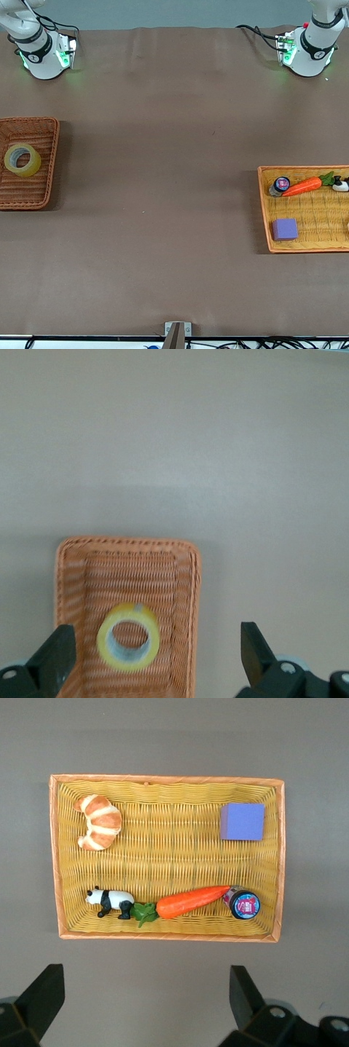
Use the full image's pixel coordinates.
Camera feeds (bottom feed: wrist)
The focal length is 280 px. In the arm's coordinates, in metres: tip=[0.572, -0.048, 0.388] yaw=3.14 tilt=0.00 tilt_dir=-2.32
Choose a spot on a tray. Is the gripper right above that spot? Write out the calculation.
Tray: pixel (54, 859)
Going straight down, the gripper lands at: (159, 890)
Error right in the image ~ -0.175 m
Error up in the image ~ 0.068 m
Image right, in the arm's axes = (cos(yaw), sin(yaw)) = (cos(3.14), sin(3.14)) = (-1.000, 0.002)
Image up, in the arm's axes = (-sin(yaw), cos(yaw)) = (-0.002, -1.000)
Move = error right * image right + error up * image up = -0.175 * (-1.000, 0.002) + 0.068 * (-0.002, -1.000) = (0.175, -0.068) m
Target = tip + move = (0.572, -0.048) + (0.175, -0.068) = (0.747, -0.116) m
Length of the move = sqrt(0.175**2 + (-0.068)**2) = 0.188 m
Lined up (within 0.02 m)? 0.188 >= 0.02, so no
